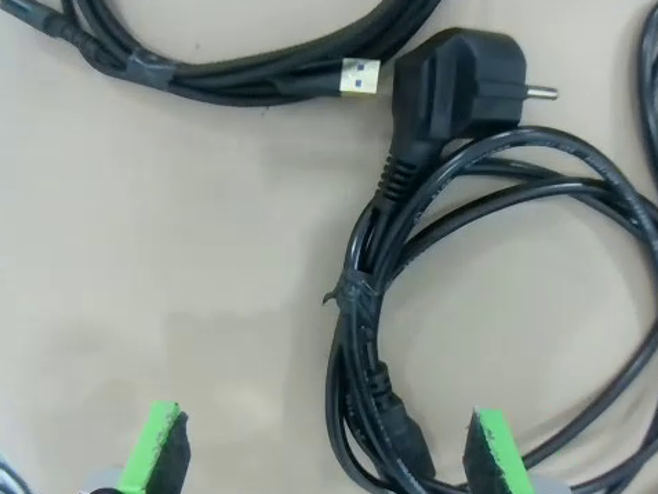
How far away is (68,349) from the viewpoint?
20.8 centimetres

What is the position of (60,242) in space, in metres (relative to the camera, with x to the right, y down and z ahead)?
(-0.118, -0.004, 0.199)

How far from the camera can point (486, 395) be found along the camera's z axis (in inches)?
7.72

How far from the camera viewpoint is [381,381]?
0.18m

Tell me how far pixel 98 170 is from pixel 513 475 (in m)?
0.18

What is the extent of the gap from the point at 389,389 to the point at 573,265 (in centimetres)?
8.8

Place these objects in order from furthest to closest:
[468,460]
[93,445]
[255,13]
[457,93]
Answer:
[93,445], [255,13], [457,93], [468,460]

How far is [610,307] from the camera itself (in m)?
0.18

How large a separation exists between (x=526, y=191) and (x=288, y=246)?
0.09 metres

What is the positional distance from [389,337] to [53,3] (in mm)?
205

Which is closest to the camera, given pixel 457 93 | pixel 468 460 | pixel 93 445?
pixel 468 460

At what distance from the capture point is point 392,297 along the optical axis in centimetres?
19.1

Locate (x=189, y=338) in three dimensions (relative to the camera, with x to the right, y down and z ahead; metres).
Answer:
(-0.058, 0.037, 0.201)

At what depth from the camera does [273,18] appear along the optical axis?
0.18m

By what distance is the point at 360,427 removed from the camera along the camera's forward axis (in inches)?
6.99

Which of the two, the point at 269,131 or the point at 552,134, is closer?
the point at 552,134

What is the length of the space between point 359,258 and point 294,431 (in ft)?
0.28

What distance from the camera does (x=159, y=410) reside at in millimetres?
124

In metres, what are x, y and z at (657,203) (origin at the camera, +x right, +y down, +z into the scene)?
(0.135, -0.020, 0.176)

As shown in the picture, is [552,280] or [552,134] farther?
[552,280]

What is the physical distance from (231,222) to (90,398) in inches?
4.36

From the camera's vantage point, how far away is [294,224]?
190mm

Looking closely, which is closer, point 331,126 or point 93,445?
point 331,126
